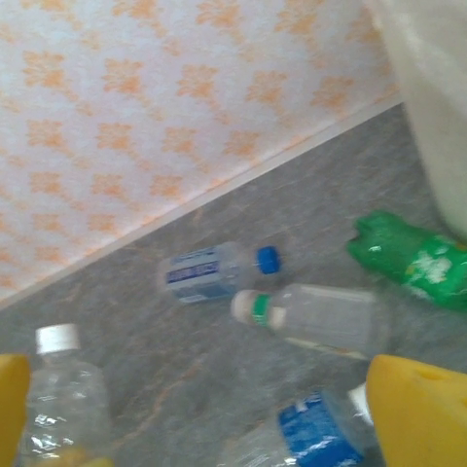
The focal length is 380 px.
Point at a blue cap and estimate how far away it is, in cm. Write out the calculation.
Pixel: (269, 262)
Edge pixels: (269, 246), (269, 273)
Size in pixels = 273 - 246 = 27 px
Real size: about 3.2 cm
Depth = focal length * real size / size in pixels = 380 * 3.2 / 27 = 45.0 cm
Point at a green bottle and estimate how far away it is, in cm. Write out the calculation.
Pixel: (446, 272)
Edge pixels: (418, 294), (444, 236)
Size in pixels = sqrt((444 - 418)^2 + (294 - 236)^2) = 64 px
Real size: about 5.7 cm
Depth = focal length * real size / size in pixels = 380 * 5.7 / 64 = 33.8 cm
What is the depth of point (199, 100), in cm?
51.4
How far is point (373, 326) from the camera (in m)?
0.339
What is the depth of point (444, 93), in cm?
18.7
